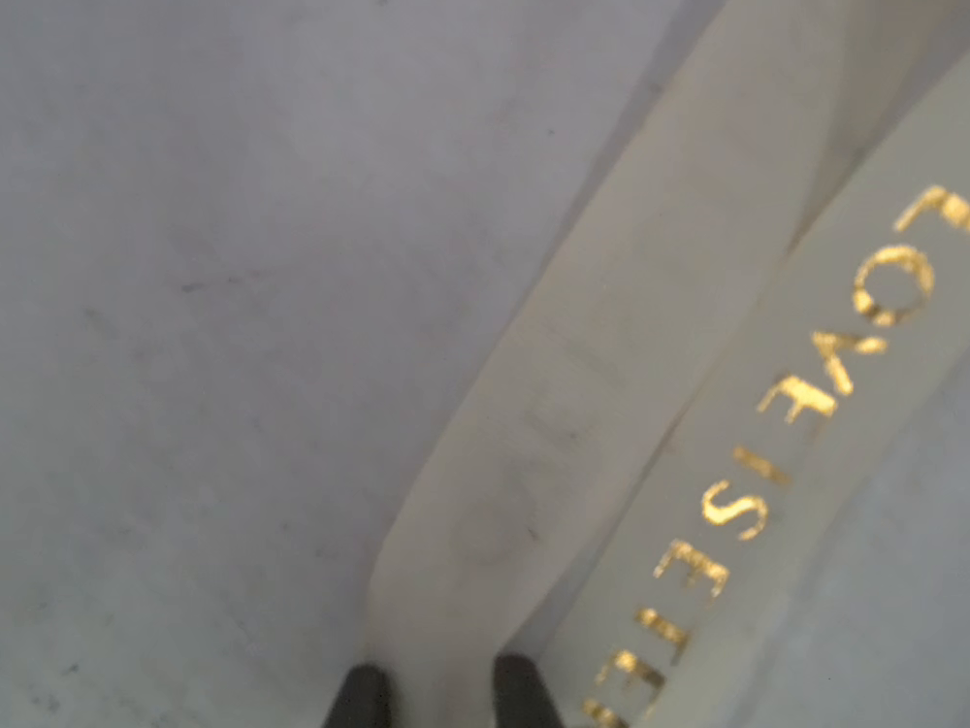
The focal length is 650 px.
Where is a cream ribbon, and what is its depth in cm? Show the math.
Location: (714, 321)
Edges: (593, 197), (905, 421)
Size in the image = √((905 - 593)² + (421 - 197)²) = 384 px
Real size ≈ 5.1 cm
Depth = focal length · real size / size in the image = 650 · 5.1 / 384 = 8.6 cm
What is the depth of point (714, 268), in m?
0.083
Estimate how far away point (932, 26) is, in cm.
8.0
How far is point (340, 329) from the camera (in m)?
0.090
